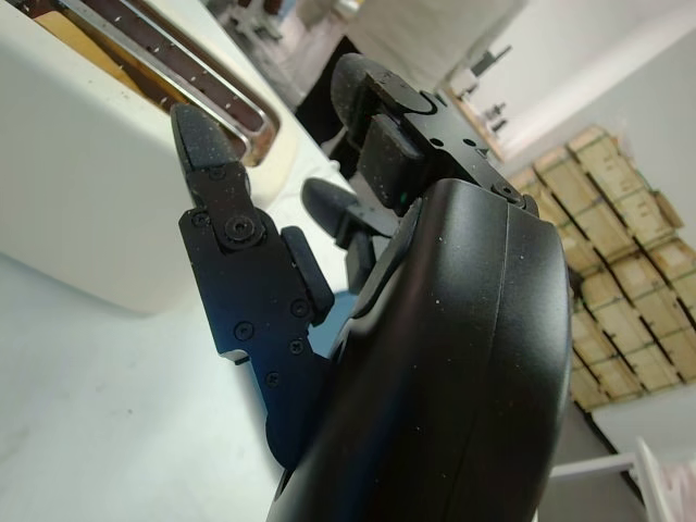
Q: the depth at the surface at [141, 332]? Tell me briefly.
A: Around 0.8 feet.
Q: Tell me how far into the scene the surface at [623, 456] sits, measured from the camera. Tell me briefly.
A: Its depth is about 4.2 feet.
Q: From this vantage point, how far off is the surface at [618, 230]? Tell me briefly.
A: Somewhere near 8.7 feet.
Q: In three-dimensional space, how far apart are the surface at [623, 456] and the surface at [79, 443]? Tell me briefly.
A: Approximately 6.1 feet.
